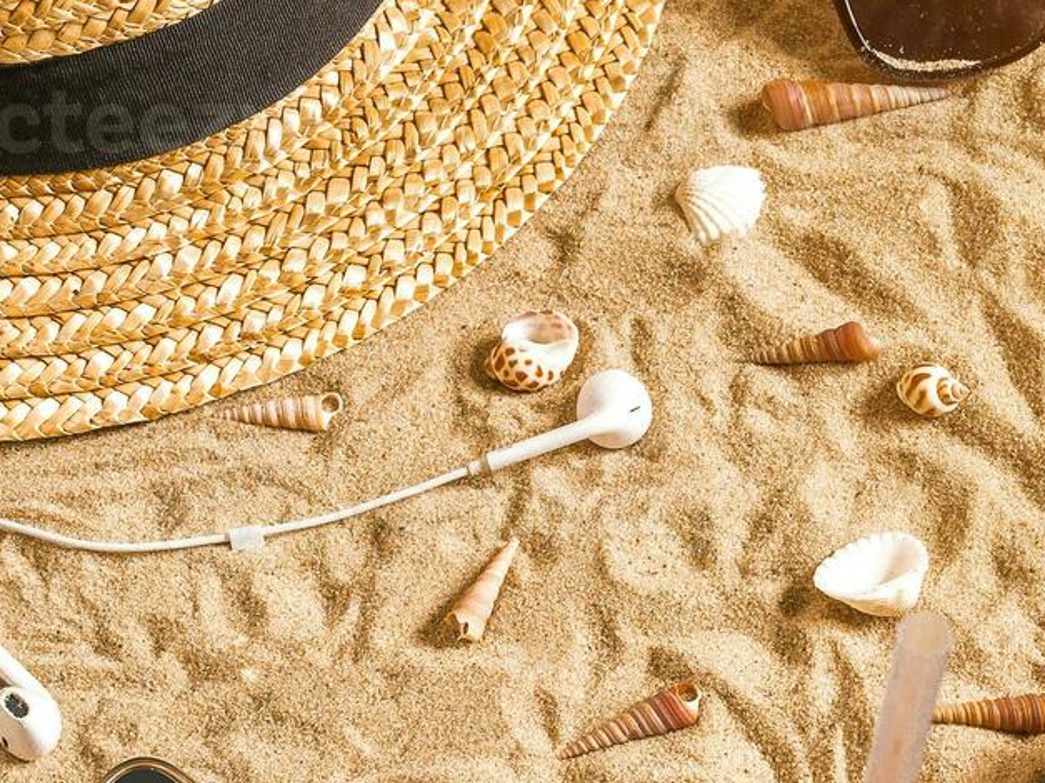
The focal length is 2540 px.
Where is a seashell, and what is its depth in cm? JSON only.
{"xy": [840, 102], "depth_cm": 58.3}
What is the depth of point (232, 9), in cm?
51.5
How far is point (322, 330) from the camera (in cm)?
55.2
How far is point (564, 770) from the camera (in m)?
0.51
